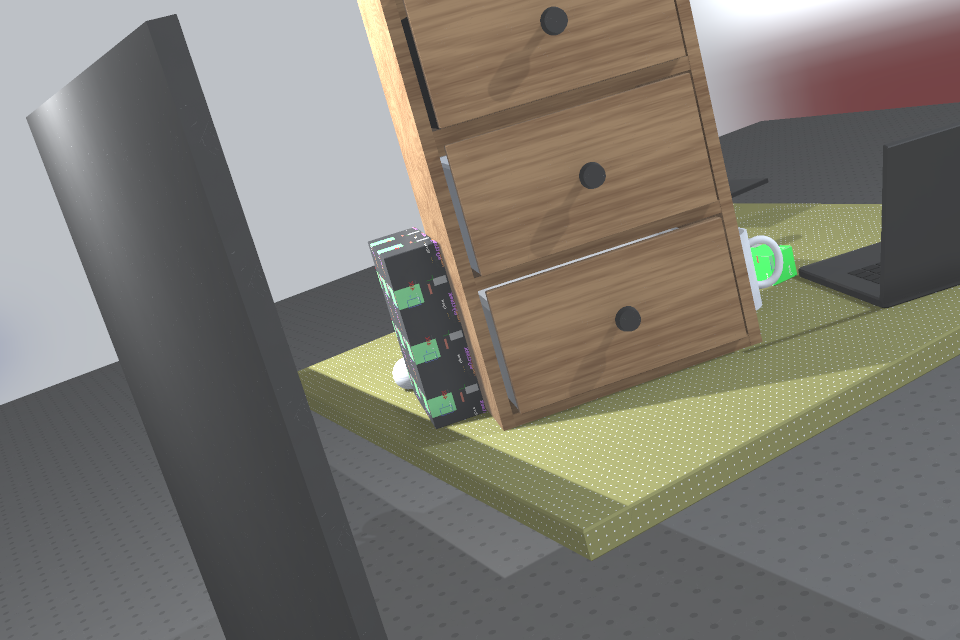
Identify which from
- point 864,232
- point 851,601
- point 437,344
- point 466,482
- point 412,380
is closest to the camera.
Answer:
point 466,482

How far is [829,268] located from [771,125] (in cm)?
601.0

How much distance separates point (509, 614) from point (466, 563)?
26.5 cm

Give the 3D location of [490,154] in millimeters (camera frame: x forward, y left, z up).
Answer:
(1057, -11, 169)

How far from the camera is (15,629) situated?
2.582m

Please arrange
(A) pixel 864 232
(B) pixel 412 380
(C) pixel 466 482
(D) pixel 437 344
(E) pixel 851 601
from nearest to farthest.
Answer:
(C) pixel 466 482 < (D) pixel 437 344 < (B) pixel 412 380 < (A) pixel 864 232 < (E) pixel 851 601

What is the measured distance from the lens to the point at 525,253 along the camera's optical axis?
1.085 metres

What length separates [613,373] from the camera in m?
1.133

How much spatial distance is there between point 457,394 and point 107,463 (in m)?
2.884

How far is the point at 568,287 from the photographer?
110.3 cm

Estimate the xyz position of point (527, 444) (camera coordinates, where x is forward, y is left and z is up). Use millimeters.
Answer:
(1077, -49, -129)

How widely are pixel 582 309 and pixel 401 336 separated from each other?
248mm

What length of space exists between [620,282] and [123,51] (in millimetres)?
573

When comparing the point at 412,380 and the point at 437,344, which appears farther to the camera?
the point at 412,380

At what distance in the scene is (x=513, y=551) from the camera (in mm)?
2262

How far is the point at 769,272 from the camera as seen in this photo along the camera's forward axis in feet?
4.472

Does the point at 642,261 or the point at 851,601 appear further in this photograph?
the point at 851,601

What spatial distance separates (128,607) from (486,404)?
5.543 feet

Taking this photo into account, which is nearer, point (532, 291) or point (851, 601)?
point (532, 291)

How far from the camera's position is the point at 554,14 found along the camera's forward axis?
1.014 m

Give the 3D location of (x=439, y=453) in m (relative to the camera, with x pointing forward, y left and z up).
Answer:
(1.121, 0.044, -0.144)

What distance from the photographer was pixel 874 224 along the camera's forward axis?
1516 millimetres

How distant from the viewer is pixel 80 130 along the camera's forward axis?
3.406 feet
